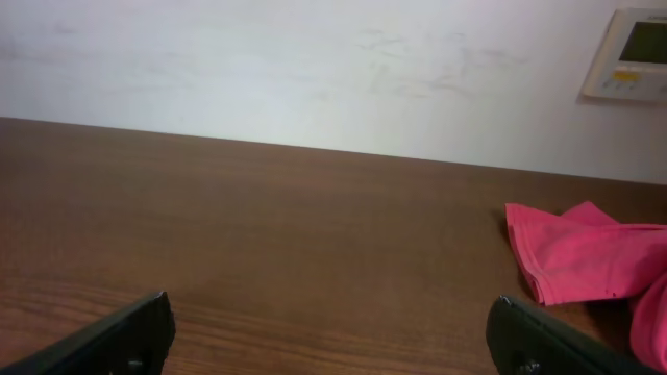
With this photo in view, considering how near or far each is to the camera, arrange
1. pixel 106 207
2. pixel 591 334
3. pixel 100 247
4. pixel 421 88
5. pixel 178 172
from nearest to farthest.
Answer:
pixel 591 334, pixel 100 247, pixel 106 207, pixel 178 172, pixel 421 88

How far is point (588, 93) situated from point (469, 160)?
0.671ft

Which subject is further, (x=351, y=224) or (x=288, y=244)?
(x=351, y=224)

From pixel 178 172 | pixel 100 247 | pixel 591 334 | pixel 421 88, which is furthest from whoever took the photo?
pixel 421 88

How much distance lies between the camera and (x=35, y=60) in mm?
616

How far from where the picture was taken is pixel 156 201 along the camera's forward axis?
17.64 inches

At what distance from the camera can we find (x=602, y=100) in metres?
0.54

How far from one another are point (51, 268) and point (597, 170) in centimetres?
80.8

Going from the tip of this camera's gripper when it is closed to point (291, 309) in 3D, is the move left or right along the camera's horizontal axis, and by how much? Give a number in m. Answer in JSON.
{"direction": "left", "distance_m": 0.035}

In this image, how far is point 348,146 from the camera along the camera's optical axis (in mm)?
634

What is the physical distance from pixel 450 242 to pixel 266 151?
0.35m

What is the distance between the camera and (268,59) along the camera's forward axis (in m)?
0.57

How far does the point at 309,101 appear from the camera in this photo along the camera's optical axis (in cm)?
60.2

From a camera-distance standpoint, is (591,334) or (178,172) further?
(178,172)

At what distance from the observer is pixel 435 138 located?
60.7 cm

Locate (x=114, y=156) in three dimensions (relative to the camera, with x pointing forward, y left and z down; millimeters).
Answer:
(555, 358, -49)

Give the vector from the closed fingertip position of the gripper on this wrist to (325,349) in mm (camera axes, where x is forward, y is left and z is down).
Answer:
(179, 4, 98)

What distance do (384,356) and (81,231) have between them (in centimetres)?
35.7

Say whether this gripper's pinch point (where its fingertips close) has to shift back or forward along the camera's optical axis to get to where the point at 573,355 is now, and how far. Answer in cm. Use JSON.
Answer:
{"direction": "back", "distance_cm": 3.1}

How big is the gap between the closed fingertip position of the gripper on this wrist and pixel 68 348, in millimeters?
59

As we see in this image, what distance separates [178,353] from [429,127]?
0.51 metres

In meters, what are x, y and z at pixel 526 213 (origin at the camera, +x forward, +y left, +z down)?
(0.431, -0.252, 0.034)

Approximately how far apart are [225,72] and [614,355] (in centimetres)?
62.7

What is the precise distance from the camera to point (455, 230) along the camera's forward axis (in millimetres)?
433

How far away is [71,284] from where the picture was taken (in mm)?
314

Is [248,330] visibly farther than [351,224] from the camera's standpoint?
No

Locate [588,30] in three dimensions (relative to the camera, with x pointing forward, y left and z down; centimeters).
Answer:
(49.6, -38.2, -23.1)
